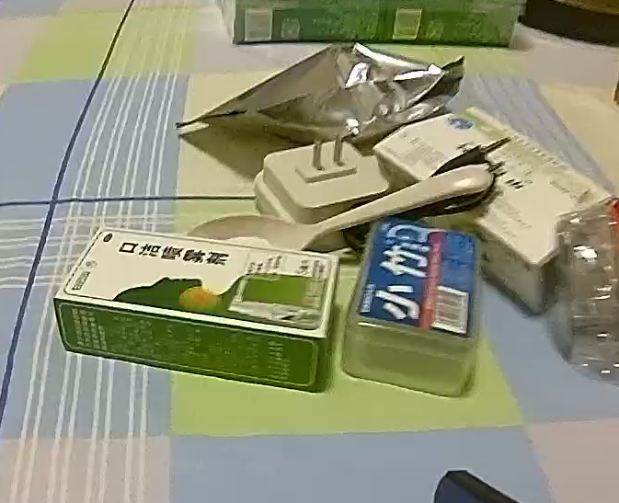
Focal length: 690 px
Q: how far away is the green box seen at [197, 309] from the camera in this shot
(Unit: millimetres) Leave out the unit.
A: 275
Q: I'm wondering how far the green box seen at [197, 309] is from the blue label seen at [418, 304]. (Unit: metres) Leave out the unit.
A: 0.09
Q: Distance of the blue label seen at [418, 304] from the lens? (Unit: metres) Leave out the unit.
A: 0.29
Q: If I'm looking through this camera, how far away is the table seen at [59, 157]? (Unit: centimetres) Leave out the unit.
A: 42
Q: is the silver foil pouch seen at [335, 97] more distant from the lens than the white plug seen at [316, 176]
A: Yes.
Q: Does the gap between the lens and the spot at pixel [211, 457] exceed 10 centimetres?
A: Yes.
